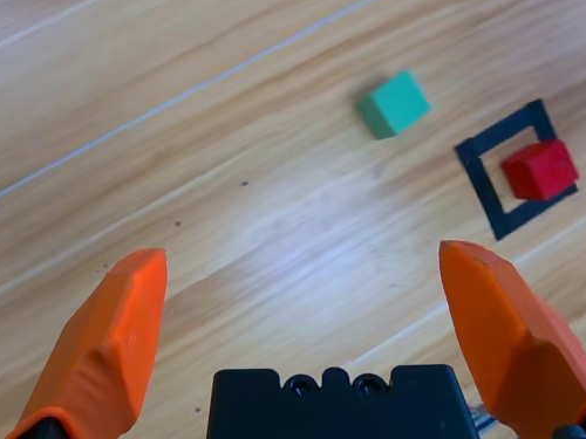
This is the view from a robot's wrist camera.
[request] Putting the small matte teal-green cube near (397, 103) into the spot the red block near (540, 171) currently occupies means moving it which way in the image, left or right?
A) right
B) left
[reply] A
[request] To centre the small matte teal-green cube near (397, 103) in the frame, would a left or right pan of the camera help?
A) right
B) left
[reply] A
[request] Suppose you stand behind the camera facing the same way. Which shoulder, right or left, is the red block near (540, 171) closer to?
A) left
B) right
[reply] B
